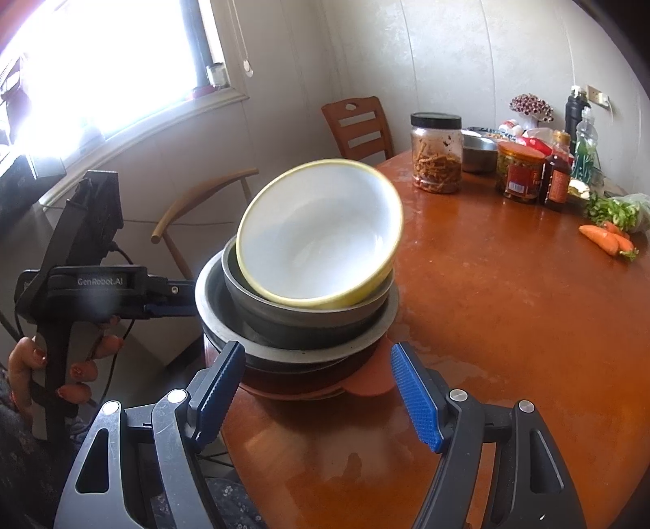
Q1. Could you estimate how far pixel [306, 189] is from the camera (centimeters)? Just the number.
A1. 17.2

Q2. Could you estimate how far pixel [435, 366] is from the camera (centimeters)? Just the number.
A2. 17.9

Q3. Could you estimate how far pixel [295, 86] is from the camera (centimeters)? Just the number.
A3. 96.8

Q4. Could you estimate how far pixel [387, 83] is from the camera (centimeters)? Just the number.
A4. 97.9

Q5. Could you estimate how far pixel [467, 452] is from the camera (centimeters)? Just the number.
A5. 4.8

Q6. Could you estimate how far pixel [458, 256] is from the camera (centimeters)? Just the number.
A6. 26.8

